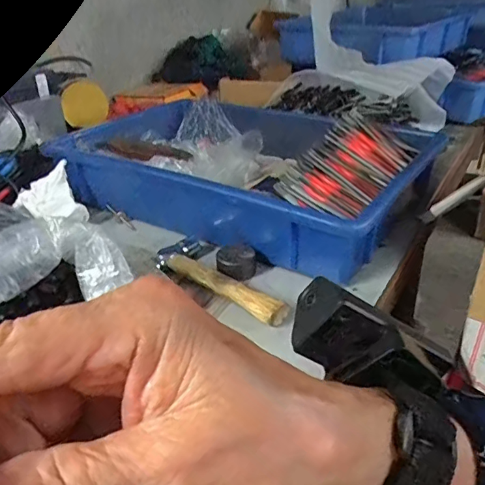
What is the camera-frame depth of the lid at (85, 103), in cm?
74.8
